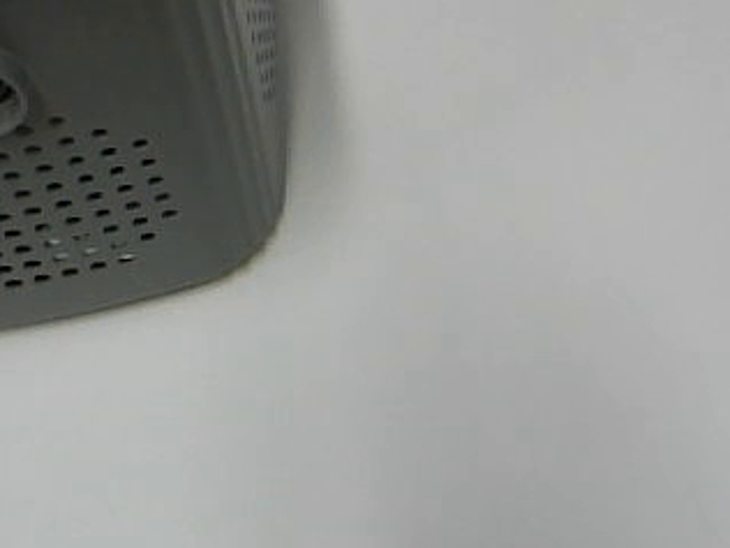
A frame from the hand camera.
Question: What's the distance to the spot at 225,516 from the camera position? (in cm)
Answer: approximately 39.3 centimeters

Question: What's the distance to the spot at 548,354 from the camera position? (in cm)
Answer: approximately 41.6 centimeters

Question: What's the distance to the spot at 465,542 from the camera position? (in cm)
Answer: approximately 38.2 centimeters

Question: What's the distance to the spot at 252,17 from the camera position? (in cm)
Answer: approximately 39.7 centimeters

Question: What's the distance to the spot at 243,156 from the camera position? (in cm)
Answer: approximately 39.4 centimeters

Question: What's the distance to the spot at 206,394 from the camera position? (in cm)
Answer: approximately 41.9 centimeters

